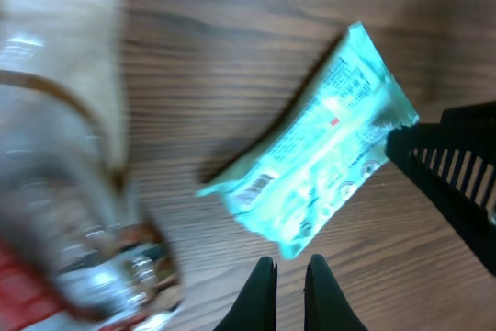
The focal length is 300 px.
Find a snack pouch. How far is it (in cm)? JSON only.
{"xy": [288, 184], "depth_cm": 17.4}
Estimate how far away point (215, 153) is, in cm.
17.6
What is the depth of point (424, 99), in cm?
21.0
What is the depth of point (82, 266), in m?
0.148
